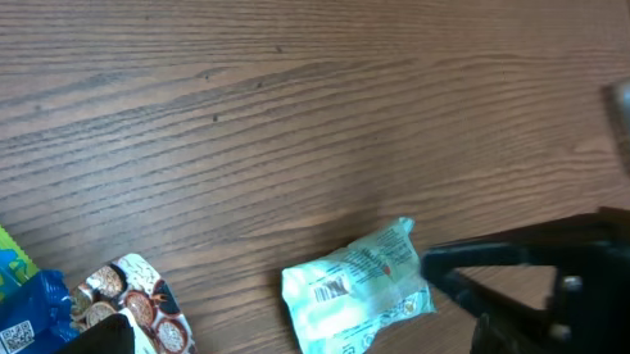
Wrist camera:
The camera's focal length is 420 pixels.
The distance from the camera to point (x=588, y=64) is 22.9 inches.
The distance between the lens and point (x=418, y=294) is 11.8 inches.
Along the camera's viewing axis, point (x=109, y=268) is 8.8 inches out.
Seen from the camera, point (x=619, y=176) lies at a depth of 22.8 inches.
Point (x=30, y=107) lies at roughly 9.1 inches from the camera.
